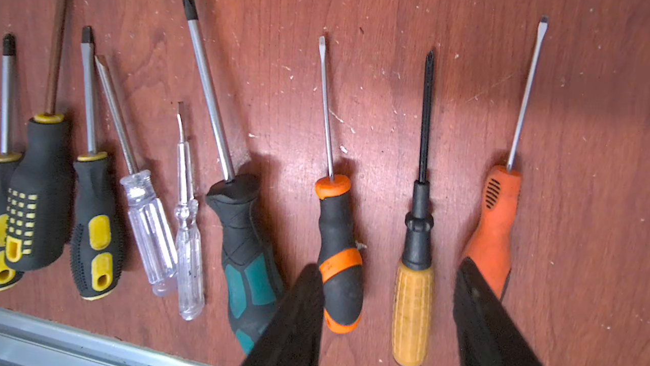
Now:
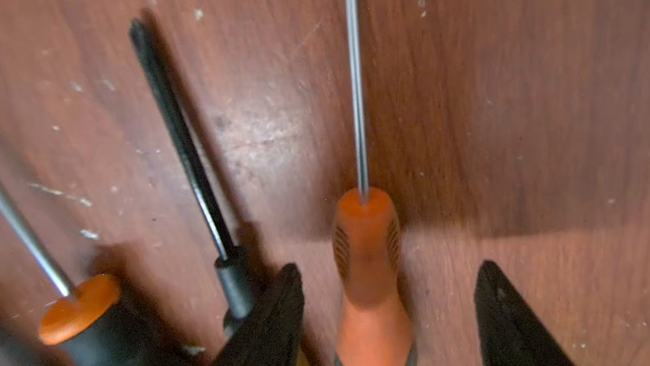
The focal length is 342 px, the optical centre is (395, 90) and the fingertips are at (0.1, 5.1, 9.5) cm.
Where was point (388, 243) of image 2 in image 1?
[515, 196]
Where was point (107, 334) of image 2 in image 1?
[342, 205]
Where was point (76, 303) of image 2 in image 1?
[332, 182]
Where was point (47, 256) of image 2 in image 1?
[329, 151]
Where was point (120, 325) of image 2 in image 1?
[346, 204]
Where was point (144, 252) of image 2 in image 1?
[366, 168]
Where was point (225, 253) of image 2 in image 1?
[422, 178]
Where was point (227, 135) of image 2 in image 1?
[443, 116]
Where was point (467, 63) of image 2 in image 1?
[577, 115]
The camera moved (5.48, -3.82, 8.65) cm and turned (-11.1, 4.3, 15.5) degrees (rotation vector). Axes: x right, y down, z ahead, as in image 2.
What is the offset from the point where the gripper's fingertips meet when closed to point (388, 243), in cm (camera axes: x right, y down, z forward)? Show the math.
Same point in image 1: (515, 196)
Lens distortion: small
Corrected for the turn = (515, 196) rotated by (11.1, -4.3, -15.5) degrees = (498, 96)
Parallax in y = 96 − 243 = -147 px
Pixels from centre = 96 − 90 = 6 px
Depth = (focal length × move down − pixels from centre × move ahead) ÷ parallax = (342 × (-3.82) − 6 × 8.65) ÷ (-147) = (-1306.44 − 51.9) ÷ (-147) = -1358.34 ÷ (-147) = 9.2 cm
Right of the camera ≈ -0.2 cm
Down from the camera ≈ 3.8 cm
Offset = (right, down, depth) − fingertips = (-0.2, 3.8, 9.2) − (0.1, 5.1, 9.5) = (-0.3, -1.3, -0.3) cm
Between the fingers? maybe
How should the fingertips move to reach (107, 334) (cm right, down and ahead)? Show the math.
Same point in image 1: (342, 205)
Lens distortion: small
Corrected for the turn = (342, 205) rotated by (11.1, -4.3, -15.5) degrees = (342, 149)
Parallax in x = 342 − 107 = 235 px
Pixels from centre = 342 − 395 = -53 px
Depth = (focal length × move right − pixels from centre × move ahead) ÷ parallax = (342 × 5.48 − (-53) × 8.65) ÷ 235 = (1874.16 − (-458.45)) ÷ 235 = 2332.61 ÷ 235 = 9.9 cm
Right of the camera ≈ -8.3 cm
Down from the camera ≈ 6.6 cm
Offset = (right, down, depth) − fingertips = (-8.3, 6.6, 9.9) − (0.1, 5.1, 9.5) = (-8.4, 1.5, 0.4) cm
Between the fingers? no
